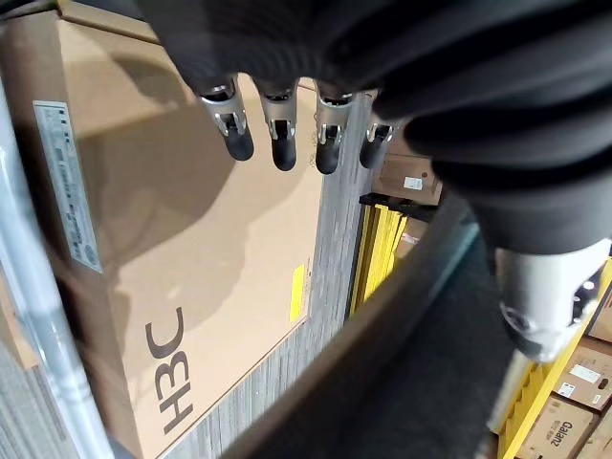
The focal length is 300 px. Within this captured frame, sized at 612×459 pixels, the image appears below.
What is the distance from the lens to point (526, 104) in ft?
0.156

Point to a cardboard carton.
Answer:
[171, 258]

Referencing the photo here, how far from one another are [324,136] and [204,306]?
0.261 m

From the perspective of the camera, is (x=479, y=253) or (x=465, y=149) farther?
(x=479, y=253)

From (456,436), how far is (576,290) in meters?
0.049

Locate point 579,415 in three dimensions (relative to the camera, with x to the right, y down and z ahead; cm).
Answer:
(99.0, 62.6, 110.1)

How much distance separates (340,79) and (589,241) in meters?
0.057

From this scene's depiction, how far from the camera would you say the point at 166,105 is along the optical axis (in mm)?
236

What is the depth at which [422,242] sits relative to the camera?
124 mm

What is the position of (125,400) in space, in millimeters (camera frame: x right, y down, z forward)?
(-183, 150, 294)

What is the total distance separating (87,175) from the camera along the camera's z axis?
0.207 meters

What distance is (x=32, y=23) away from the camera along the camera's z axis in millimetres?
177

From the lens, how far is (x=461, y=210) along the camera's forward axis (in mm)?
130

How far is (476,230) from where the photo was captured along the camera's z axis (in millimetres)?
122

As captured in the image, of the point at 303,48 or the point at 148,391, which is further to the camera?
the point at 148,391

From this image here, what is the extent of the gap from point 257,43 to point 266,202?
0.323m

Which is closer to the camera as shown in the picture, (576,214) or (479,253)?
(576,214)

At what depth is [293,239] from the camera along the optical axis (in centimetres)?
46.8
